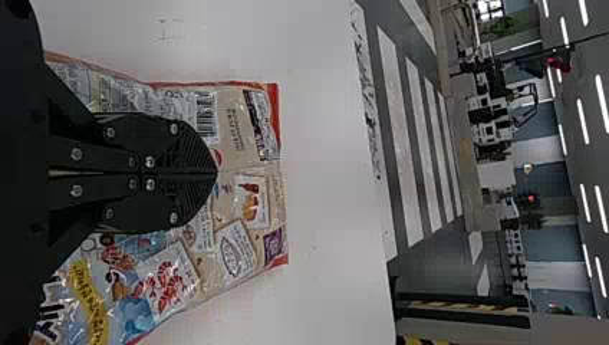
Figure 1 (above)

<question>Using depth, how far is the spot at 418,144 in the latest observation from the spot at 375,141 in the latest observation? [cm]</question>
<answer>140 cm.</answer>
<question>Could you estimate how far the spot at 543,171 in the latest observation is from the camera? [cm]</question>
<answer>1207 cm.</answer>
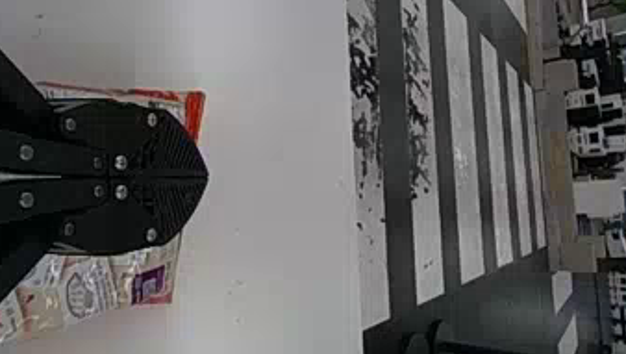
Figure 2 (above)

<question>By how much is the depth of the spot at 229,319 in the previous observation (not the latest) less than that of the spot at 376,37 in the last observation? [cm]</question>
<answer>196 cm.</answer>
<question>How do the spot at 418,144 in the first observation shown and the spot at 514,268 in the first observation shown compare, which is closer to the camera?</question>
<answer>The spot at 418,144 in the first observation shown.</answer>
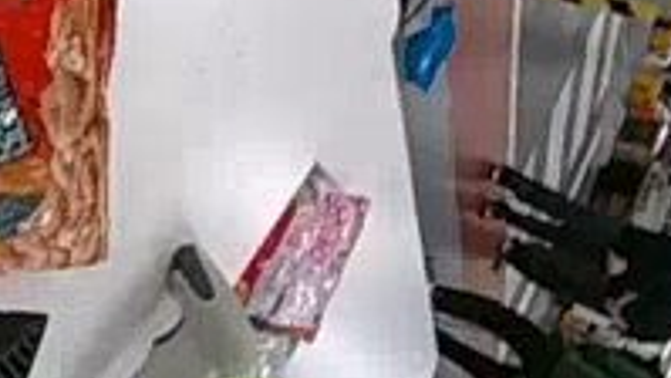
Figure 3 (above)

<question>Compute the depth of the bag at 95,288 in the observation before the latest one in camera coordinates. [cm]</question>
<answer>26 cm.</answer>
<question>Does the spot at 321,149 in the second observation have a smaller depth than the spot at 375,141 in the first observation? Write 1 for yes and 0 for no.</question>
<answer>1</answer>
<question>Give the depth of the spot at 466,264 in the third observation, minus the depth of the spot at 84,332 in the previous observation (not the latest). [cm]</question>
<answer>496 cm.</answer>
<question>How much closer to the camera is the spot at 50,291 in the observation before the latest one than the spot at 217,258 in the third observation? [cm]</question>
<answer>35 cm.</answer>
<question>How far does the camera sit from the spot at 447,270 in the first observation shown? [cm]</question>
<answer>412 cm.</answer>
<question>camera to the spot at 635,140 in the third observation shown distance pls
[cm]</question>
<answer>1095 cm.</answer>
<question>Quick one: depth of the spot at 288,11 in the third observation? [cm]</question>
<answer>54 cm.</answer>
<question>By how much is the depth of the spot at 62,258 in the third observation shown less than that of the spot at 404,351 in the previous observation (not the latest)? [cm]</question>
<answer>179 cm.</answer>
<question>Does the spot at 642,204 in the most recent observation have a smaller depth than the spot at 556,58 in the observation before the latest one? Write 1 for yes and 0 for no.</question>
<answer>0</answer>
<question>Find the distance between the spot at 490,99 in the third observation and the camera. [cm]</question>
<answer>425 cm.</answer>
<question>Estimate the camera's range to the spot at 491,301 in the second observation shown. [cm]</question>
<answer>339 cm.</answer>
